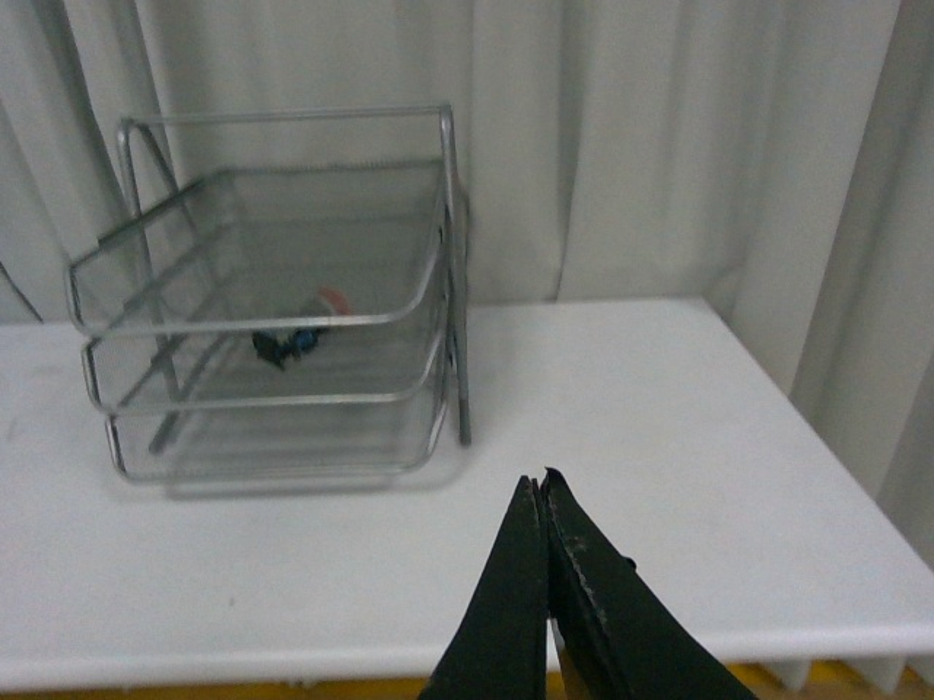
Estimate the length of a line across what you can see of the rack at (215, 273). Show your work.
True size ≈ 29.9 cm
Edges: (69, 301), (464, 287)
Apparent size = sqrt((464 - 69)^2 + (301 - 287)^2) = 395 px
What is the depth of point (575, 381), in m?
0.597
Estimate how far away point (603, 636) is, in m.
0.064
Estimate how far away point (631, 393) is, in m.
0.578
